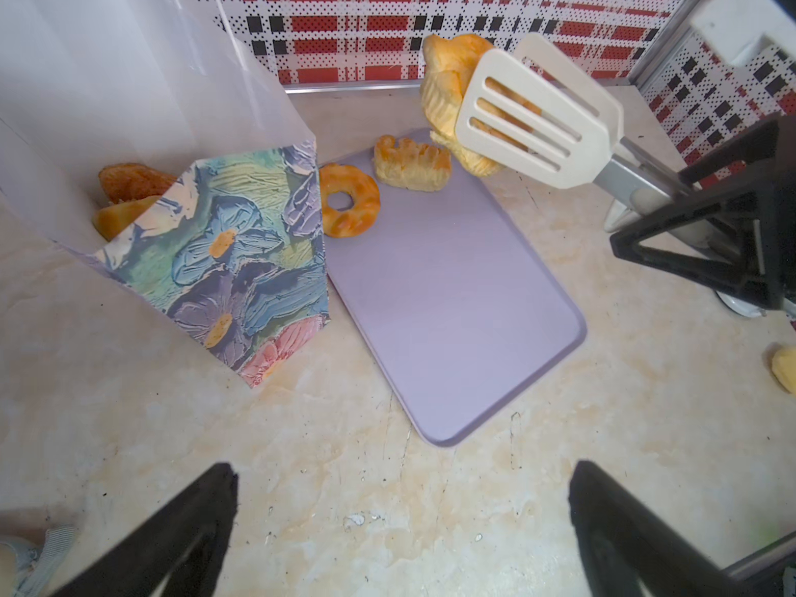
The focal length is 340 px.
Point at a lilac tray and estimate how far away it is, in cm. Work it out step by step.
Location: (465, 315)
Edges: (379, 214), (516, 394)
Apparent span = sqrt((516 - 379)^2 + (394 - 214)^2) = 226 px
Actual span: about 27.9 cm
Depth = focal length * actual span / apparent span = 340 * 27.9 / 226 = 42.0 cm
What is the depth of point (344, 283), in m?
0.430
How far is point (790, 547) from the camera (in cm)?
39.4
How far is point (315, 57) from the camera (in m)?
0.563
